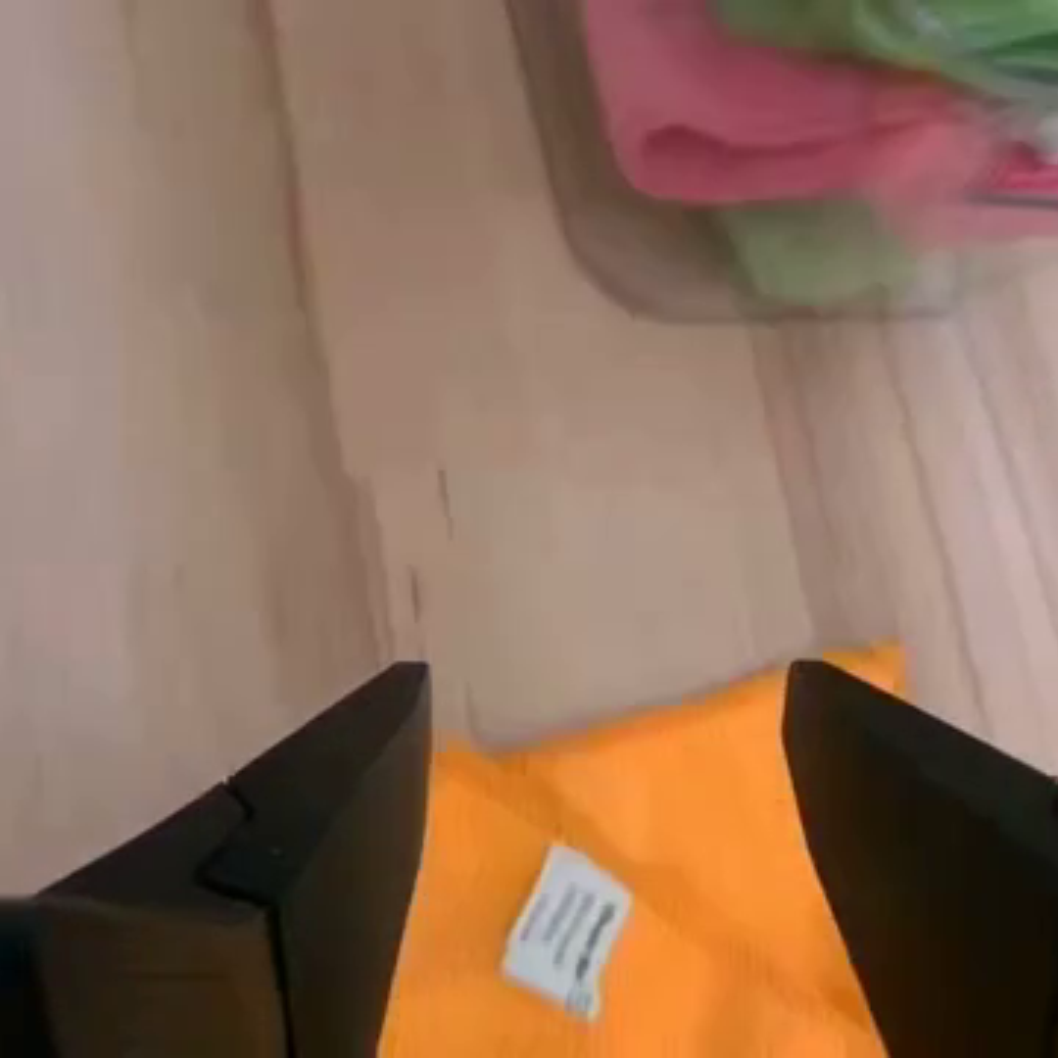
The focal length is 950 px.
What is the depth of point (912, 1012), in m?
0.079
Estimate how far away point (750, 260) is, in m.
0.248
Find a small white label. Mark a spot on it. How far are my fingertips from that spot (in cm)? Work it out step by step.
Where the fingertips would meet: at (627, 695), depth ≈ 10.9 cm
Small white label: at (565, 930), depth ≈ 19.7 cm
Ahead = object depth - fingertip depth = 19.7 - 10.9 = 8.8 cm
Right of the fingertips ≈ -0.4 cm
Down from the fingertips ≈ 6.4 cm
Distance = √(ahead² + right² + down²) = √(8.8² + (-0.4)² + 6.4²) = 10.9 cm
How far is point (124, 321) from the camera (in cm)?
19.2
